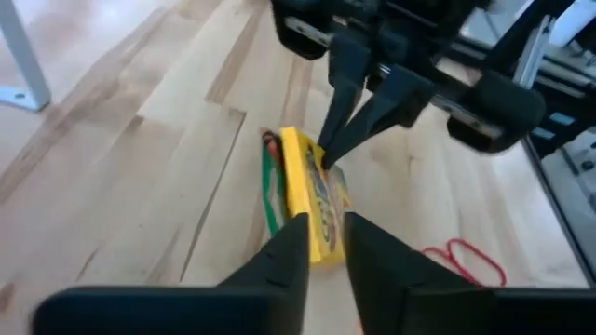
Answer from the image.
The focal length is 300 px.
Roughly how far is the spot at pixel (543, 136) from the spot at pixel (21, 234) in the actual scene? Reply in plain English. Answer: Best guess: 77.9 cm.
Identify the one closer to the camera: the spot at pixel (467, 113) or the spot at pixel (435, 163). Reply in plain English. Answer: Going with the spot at pixel (467, 113).
Depth reading at the spot at pixel (382, 68)? Reply in plain English. Answer: Estimated at 20.5 cm.
the depth at the spot at pixel (227, 281)? Reply in plain English. Answer: About 6.0 cm from the camera.
Tell me the distance from the viewpoint to the spot at pixel (543, 136). Reply in plain English. Answer: Roughly 59.4 cm.
